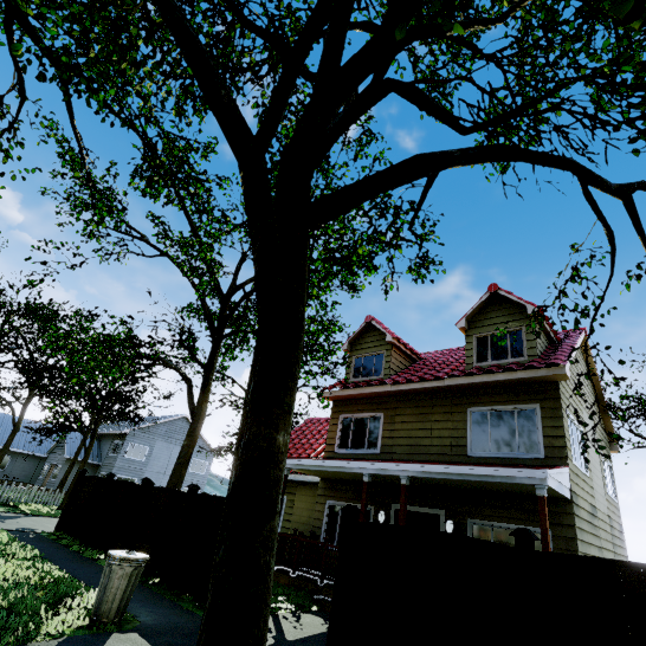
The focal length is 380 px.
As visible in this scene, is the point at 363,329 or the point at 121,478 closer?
the point at 363,329

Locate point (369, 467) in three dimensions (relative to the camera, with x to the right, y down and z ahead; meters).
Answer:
(1.30, 3.95, 10.18)

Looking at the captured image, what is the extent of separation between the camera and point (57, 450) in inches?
1572

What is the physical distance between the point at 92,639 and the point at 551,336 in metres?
13.0

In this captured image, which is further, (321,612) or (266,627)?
(321,612)

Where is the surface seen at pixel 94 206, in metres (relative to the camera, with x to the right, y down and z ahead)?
(-7.09, -3.61, 12.19)

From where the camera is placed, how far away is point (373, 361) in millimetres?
14621

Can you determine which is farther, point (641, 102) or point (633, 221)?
point (633, 221)

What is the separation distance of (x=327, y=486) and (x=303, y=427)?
21.6ft

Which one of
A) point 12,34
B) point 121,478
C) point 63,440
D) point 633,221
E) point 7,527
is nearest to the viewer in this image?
point 633,221

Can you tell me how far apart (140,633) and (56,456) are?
1650 inches

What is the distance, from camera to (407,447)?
11922 millimetres

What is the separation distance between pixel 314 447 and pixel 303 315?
13.5 metres

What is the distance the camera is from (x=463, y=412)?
11219 millimetres

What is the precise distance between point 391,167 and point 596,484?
38.7ft

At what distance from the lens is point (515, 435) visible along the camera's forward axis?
999 cm

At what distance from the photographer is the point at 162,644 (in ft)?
18.6

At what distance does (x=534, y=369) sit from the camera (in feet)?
32.5

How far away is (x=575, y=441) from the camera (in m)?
10.2

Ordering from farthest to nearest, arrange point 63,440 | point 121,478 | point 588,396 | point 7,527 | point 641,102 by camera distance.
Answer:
point 63,440
point 121,478
point 7,527
point 588,396
point 641,102

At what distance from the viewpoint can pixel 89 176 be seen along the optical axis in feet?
41.3

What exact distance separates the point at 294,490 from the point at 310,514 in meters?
1.37

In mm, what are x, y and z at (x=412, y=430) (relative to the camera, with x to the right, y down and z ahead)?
(2930, 3490, 12105)
